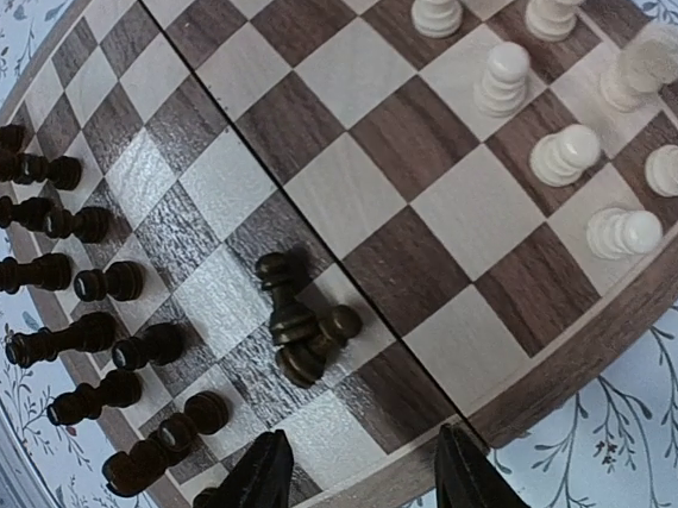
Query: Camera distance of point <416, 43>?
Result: Roughly 118 mm.
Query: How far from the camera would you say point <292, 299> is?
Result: Roughly 121 mm.
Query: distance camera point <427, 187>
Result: Roughly 119 mm.
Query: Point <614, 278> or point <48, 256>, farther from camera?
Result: Point <48, 256>.
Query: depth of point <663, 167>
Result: Roughly 93 mm.
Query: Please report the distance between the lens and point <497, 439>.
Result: Roughly 115 mm.
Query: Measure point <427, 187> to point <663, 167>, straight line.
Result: Roughly 76 mm.
